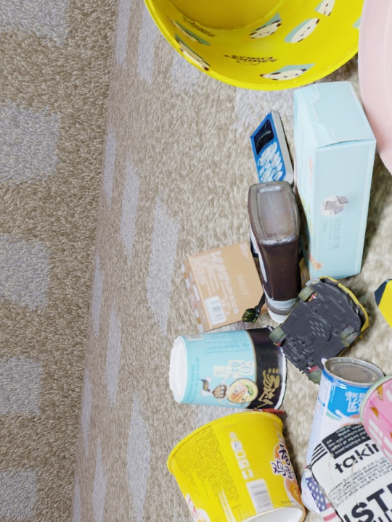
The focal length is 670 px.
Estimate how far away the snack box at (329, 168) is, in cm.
58.0
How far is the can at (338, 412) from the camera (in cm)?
59.2
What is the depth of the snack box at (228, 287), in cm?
83.9
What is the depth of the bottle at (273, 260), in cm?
65.3
